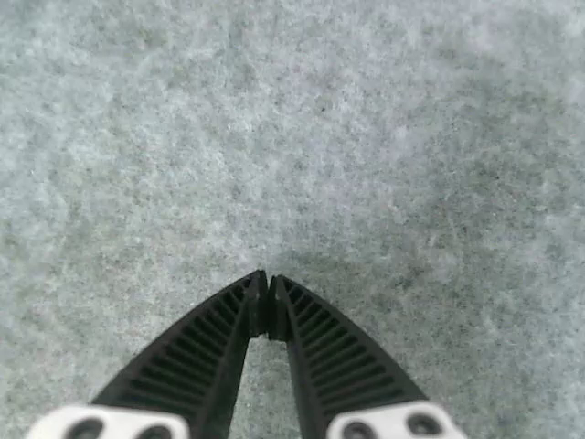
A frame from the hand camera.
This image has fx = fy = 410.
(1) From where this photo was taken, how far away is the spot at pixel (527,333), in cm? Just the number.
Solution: 14.3
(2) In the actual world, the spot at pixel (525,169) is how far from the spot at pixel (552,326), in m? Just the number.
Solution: 0.055
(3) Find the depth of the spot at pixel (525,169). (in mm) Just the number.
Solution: 148
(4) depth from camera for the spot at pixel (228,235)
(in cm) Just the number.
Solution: 13.8
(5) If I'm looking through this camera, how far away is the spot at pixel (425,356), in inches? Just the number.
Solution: 5.5
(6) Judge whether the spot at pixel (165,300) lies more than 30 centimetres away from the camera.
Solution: No
